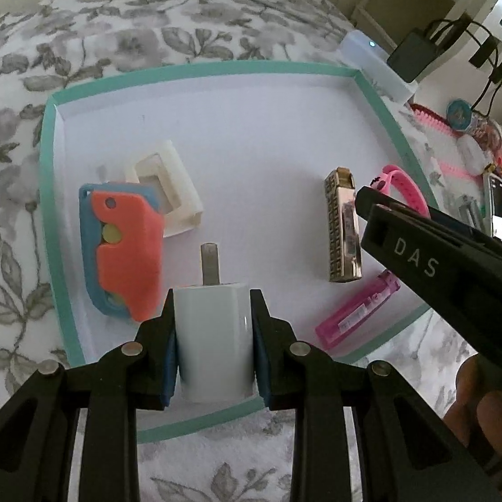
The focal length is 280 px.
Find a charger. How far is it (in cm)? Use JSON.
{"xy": [214, 322], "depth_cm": 8.6}
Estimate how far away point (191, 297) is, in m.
0.088
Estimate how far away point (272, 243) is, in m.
0.181
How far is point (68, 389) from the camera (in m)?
0.065
